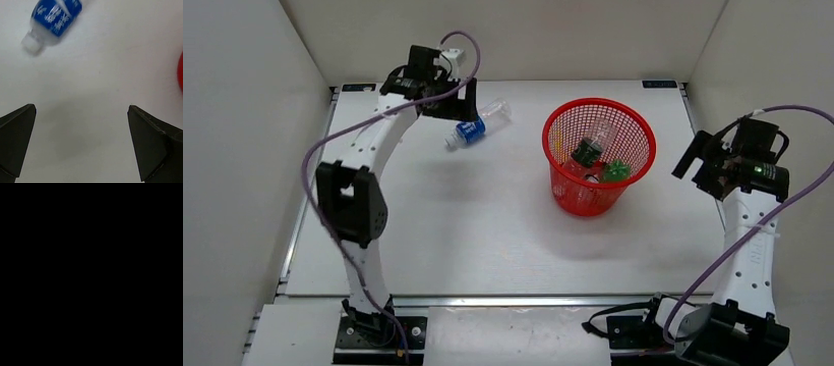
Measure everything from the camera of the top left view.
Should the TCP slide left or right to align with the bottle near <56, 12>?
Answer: left
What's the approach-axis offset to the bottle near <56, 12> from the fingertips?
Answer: roughly 0.177 m
